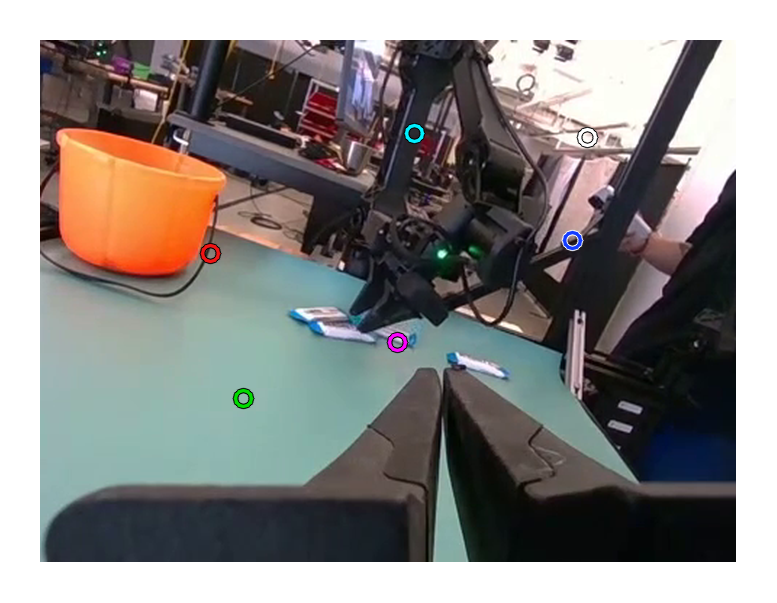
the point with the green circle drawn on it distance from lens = 42.6 centimeters
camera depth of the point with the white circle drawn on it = 480.1 centimeters
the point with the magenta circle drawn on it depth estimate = 66.9 centimeters
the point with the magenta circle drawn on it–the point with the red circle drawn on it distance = 32.0 centimeters
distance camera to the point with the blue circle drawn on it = 83.4 centimeters
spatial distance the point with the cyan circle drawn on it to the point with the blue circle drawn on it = 35.3 centimeters
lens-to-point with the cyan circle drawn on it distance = 69.2 centimeters
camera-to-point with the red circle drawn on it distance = 72.7 centimeters
